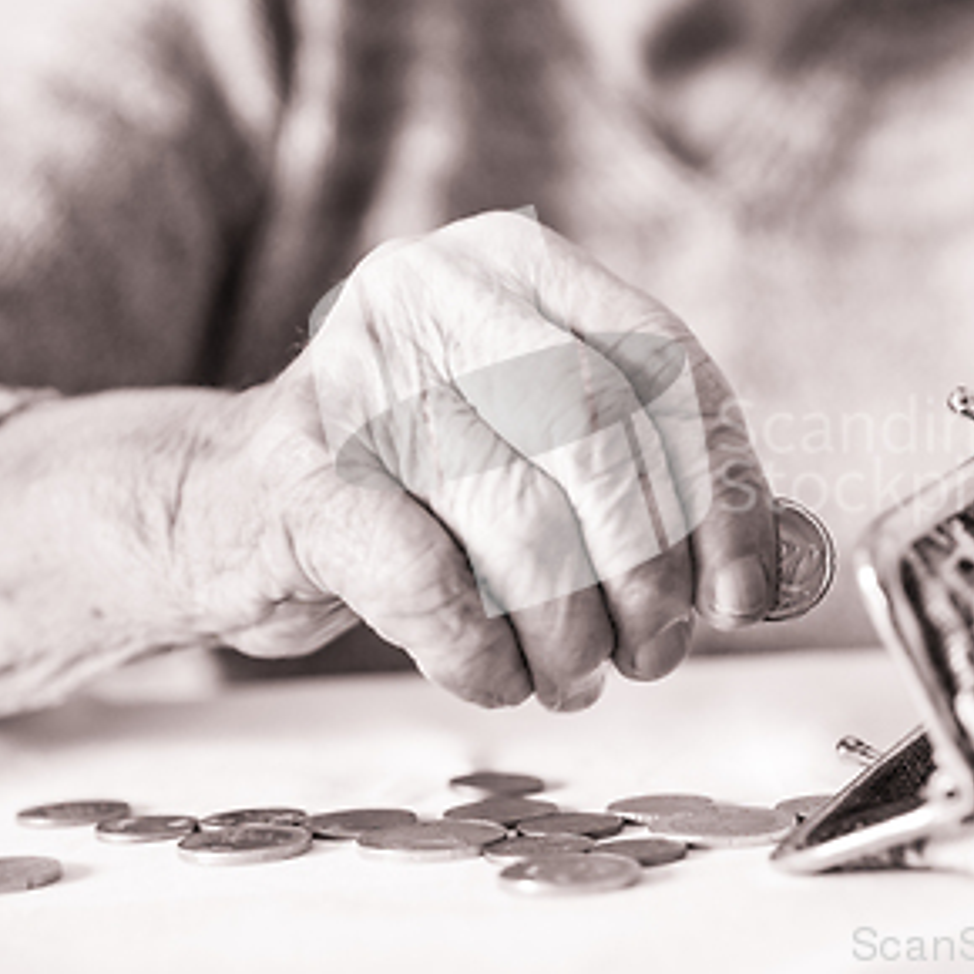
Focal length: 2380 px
**Is it more than 80 centimeters from the camera to the small coin at pixel (727,827)? Write 1 for yes and 0 for no.**
0

**Which one is closer up, the pile of coins or point (146,589)?**
The pile of coins.

**Checking: how far is the small coin at pixel (727,827) from point (438,277) in cm?**
11 centimeters.

**What's the camera depth reading for point (438,277) in cm?**
44 centimeters.

**Camera distance of point (209,505) in cm?**
46 centimeters.

**What is the depth value of point (374,512) in cm?**
41 centimeters.

